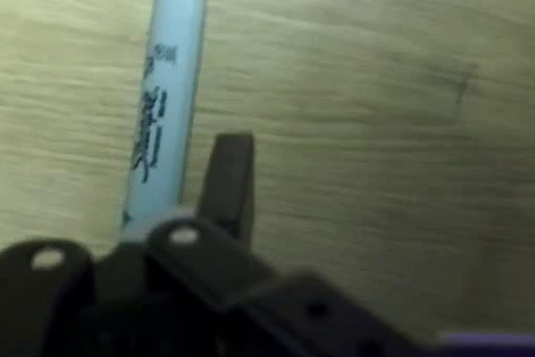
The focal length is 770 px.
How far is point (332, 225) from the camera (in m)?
0.278
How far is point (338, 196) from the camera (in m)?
0.275
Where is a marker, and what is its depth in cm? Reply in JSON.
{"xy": [174, 43], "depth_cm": 24.3}
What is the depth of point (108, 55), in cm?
26.0
